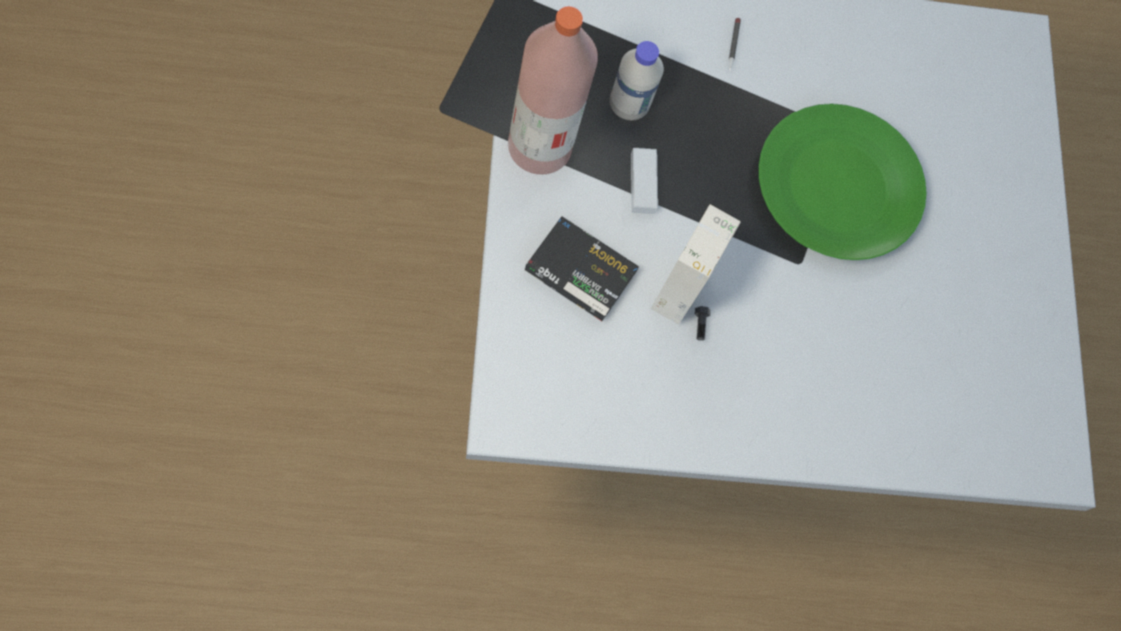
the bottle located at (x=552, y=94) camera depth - 1.45 m
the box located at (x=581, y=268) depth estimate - 1.59 m
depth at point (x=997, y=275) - 1.69 m
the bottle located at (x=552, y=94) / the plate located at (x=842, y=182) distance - 0.48 m
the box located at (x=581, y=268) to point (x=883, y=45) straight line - 0.60 m
